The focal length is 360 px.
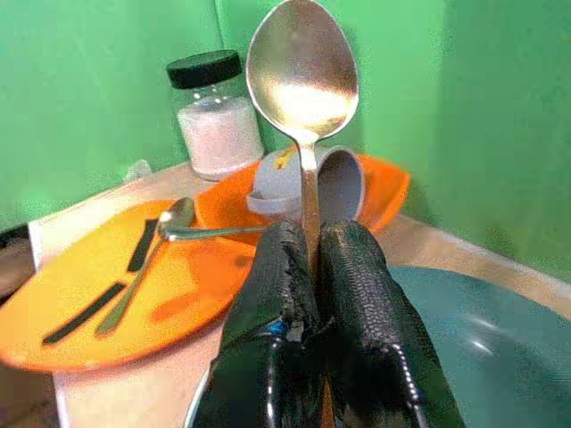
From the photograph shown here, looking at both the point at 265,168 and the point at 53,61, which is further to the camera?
the point at 53,61

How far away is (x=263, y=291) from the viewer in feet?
0.217

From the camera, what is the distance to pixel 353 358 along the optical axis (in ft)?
0.201

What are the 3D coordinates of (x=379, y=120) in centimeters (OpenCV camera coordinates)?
(8.0, -7.7, 30.8)

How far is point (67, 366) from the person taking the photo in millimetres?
248

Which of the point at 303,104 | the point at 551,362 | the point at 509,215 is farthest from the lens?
the point at 509,215

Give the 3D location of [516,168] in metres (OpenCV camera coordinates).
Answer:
(0.151, -0.028, 0.235)

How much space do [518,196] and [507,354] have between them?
0.106 m

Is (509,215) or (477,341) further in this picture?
(509,215)

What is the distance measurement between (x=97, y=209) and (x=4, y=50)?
20.5 centimetres

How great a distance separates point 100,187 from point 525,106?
19.78 inches

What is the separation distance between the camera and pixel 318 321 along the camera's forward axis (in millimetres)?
65

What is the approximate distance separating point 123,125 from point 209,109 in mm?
139

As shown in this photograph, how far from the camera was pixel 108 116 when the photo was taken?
477 millimetres

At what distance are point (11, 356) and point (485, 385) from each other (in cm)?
32.1

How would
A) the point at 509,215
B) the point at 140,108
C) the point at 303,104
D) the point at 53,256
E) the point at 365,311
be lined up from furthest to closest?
the point at 140,108
the point at 53,256
the point at 509,215
the point at 303,104
the point at 365,311

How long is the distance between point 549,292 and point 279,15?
0.811ft

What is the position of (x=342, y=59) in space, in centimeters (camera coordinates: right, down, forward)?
(2.1, -5.7, 13.6)

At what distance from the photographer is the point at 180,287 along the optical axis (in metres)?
0.301

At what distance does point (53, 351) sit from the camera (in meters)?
0.265

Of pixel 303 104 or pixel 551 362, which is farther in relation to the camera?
pixel 551 362

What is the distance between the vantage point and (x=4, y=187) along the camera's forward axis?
0.458 metres

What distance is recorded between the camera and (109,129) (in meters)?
0.484
